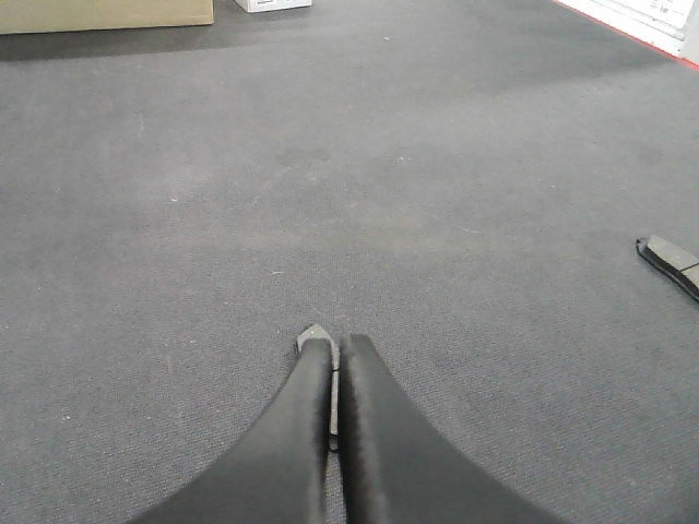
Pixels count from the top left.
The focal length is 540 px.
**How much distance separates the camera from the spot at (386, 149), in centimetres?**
Approximately 67.9 cm

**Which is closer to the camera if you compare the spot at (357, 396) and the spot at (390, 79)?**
The spot at (357, 396)

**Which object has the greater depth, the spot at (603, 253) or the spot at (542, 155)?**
The spot at (542, 155)

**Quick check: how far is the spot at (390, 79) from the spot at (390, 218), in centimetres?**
Approximately 36.0 cm

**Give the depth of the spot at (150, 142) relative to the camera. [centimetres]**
Approximately 67.2 cm

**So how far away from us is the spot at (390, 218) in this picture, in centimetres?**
Approximately 56.7 cm

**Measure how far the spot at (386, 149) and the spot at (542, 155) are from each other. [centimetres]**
Approximately 19.5 cm

